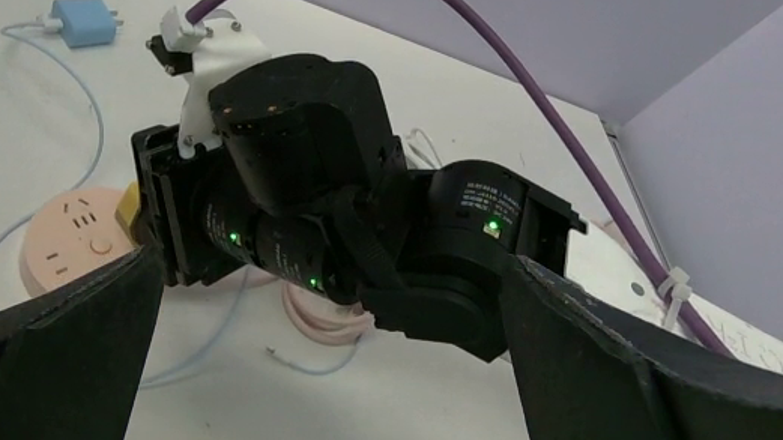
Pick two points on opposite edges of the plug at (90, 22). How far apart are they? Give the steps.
Real size ≈ 6.9 cm
Endpoints: (44, 22), (122, 22)
Size in pixels = 122 − 44 = 78 px
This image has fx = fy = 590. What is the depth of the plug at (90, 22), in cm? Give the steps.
Depth = focal length × real size ÷ size in pixels = 590 × 6.9 ÷ 78 = 52.2 cm
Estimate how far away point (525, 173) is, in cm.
81.7
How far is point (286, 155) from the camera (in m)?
0.253
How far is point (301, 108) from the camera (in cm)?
24.0
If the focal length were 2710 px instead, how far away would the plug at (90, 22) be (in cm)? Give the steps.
Depth = focal length × real size ÷ size in pixels = 2710 × 6.9 ÷ 78 = 239.7 cm
